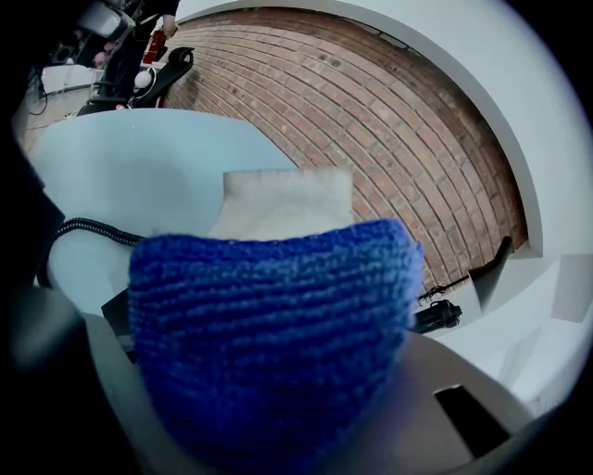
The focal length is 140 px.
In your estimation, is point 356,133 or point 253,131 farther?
point 253,131

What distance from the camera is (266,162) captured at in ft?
1.41

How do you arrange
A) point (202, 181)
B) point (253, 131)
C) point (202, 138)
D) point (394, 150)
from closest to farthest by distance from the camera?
point (202, 181)
point (202, 138)
point (394, 150)
point (253, 131)

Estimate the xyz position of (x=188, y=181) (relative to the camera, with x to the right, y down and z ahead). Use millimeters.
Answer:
(-202, -102, 212)

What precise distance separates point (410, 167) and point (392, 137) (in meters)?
0.12

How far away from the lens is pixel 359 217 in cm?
53.0

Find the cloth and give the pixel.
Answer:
(270, 325)

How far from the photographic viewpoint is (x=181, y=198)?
0.615 ft

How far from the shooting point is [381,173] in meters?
0.43

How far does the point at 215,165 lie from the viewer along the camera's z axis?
279 mm

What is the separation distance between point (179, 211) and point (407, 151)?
639 millimetres

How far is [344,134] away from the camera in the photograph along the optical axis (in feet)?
1.44

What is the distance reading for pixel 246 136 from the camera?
457mm

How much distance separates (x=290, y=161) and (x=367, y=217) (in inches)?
15.62

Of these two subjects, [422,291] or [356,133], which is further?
[422,291]

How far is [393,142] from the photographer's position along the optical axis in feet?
1.22

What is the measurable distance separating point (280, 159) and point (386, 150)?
39.9cm

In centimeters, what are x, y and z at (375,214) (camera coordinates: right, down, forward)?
(30.4, -8.3, 49.7)

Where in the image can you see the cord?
(94,230)
